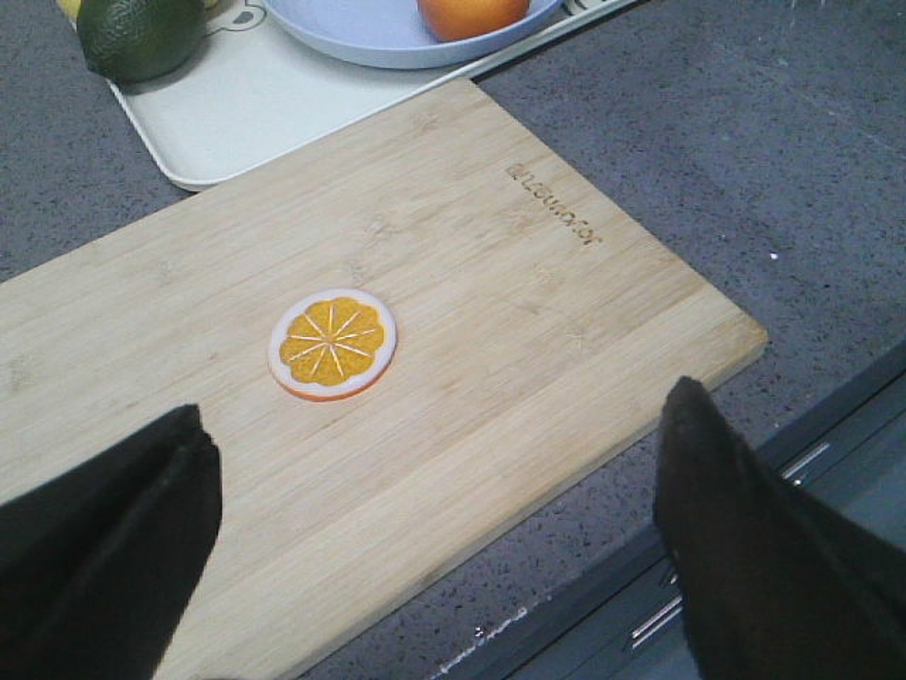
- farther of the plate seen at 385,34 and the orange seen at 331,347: the plate
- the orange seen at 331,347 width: 5.5 cm
